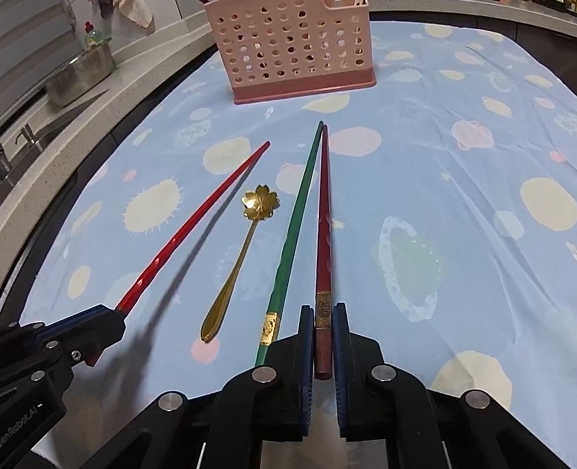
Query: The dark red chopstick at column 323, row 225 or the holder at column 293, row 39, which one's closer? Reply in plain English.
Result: The dark red chopstick is closest.
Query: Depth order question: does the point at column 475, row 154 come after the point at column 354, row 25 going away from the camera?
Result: No.
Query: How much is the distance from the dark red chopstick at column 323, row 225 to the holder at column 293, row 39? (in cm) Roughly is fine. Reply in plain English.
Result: Just about 23cm.
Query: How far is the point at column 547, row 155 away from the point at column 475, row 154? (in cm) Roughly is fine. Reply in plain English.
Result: I'd say 8cm.
